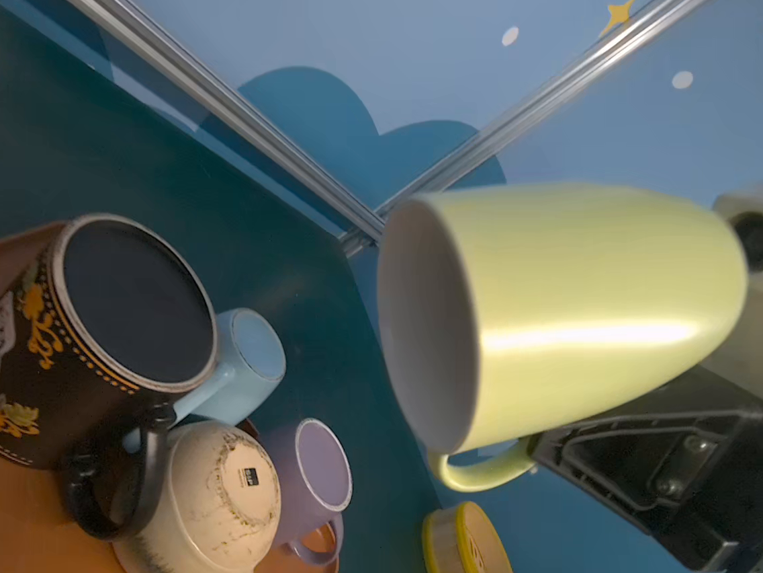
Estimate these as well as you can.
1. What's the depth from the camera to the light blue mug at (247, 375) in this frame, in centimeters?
30.9 centimetres
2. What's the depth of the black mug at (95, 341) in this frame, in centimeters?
20.4 centimetres
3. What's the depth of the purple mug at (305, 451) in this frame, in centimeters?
34.5 centimetres
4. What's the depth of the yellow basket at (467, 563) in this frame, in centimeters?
58.9 centimetres
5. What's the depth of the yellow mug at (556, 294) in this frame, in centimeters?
12.1 centimetres
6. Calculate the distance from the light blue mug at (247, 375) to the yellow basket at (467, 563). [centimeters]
44.3 centimetres
